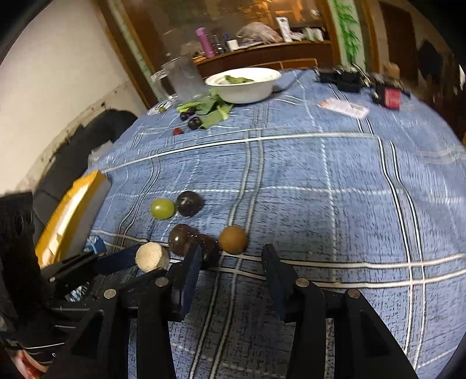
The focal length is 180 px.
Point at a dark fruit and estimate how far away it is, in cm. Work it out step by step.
Position in the image: (190, 201)
Endpoints: (179, 194), (197, 212)
Span in pixels = √((197 − 179)² + (212 − 194)²) = 25 px
Physical span ≈ 2.5 cm
Depth = focal length × physical span ÷ span in pixels = 180 × 2.5 ÷ 25 = 18.0 cm
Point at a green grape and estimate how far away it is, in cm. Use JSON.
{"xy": [162, 208], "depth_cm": 18.1}
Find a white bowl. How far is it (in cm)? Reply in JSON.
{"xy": [254, 91], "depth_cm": 28.0}
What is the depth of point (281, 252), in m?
0.127
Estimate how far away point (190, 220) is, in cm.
17.7
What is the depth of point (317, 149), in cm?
17.4
